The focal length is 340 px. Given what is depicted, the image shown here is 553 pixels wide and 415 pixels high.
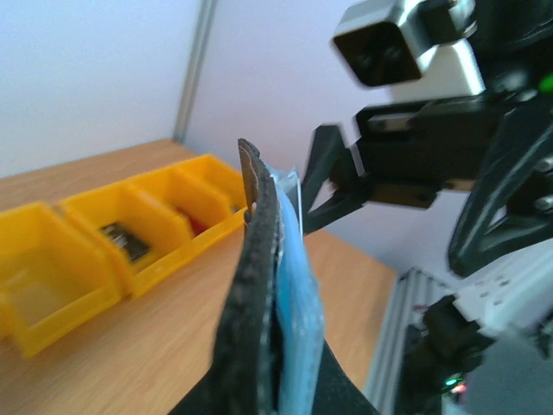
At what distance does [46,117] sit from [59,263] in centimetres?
30.4

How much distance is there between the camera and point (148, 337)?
0.45m

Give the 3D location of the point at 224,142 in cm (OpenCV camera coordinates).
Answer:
(-13.6, -17.3, 93.2)

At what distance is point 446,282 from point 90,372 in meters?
0.75

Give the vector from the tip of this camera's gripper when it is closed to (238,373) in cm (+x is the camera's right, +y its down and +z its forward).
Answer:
(-0.6, -0.7, -4.1)

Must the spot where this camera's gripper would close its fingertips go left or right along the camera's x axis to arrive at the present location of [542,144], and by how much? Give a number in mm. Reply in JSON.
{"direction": "right", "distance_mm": 112}

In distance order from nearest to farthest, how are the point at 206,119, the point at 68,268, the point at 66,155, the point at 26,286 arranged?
1. the point at 26,286
2. the point at 68,268
3. the point at 66,155
4. the point at 206,119

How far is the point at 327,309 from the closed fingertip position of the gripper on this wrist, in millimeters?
540

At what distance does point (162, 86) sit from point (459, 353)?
82.8 cm

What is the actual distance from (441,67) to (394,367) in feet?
1.65

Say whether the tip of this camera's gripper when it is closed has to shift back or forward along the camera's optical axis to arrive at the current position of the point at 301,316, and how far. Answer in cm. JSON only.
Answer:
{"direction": "back", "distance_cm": 3.2}

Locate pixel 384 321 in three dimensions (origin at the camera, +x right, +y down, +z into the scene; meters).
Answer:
(0.209, 0.218, 0.632)

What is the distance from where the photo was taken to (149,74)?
790 mm

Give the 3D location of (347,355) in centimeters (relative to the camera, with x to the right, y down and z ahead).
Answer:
(11.8, 23.9, 53.4)

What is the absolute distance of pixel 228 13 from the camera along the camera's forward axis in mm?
806

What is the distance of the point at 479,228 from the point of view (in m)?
0.14

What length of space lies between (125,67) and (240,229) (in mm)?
427

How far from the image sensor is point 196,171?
761 millimetres

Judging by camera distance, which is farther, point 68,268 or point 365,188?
point 68,268

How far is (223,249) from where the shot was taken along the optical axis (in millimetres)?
644

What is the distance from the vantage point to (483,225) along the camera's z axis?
13.9 centimetres

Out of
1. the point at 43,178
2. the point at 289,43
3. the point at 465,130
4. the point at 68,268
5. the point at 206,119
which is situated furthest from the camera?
the point at 206,119

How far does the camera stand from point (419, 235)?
0.79m

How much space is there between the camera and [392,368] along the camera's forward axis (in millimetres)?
541

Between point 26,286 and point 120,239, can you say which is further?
point 120,239

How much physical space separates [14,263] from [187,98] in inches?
23.61

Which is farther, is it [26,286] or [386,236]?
[386,236]
